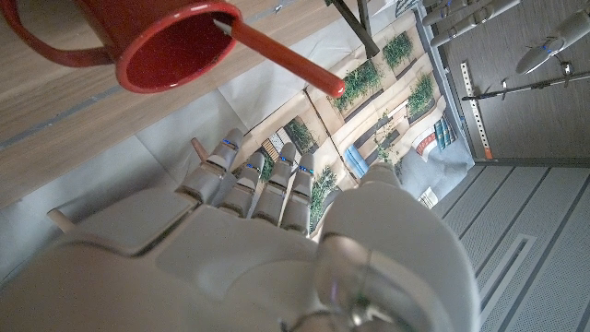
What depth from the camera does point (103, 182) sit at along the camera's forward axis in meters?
0.507

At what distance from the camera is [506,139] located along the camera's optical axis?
5.944ft

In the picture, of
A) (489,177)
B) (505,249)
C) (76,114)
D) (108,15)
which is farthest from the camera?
(489,177)

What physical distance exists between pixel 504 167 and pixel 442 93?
1518mm

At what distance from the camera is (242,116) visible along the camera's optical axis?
60.0 cm

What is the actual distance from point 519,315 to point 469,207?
849 millimetres

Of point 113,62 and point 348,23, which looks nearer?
point 113,62

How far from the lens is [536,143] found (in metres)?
1.673

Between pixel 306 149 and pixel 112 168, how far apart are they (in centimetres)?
52.8

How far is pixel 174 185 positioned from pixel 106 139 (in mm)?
181

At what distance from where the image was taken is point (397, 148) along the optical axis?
87.8 cm

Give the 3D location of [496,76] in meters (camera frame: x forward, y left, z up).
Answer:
(1.662, -1.623, 0.726)

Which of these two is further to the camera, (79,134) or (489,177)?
(489,177)

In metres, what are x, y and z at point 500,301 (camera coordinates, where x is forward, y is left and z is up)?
(1.082, -1.076, -0.626)

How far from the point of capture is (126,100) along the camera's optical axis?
0.337 m

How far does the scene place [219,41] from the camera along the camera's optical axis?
16.7cm

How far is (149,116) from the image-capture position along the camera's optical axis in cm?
46.7
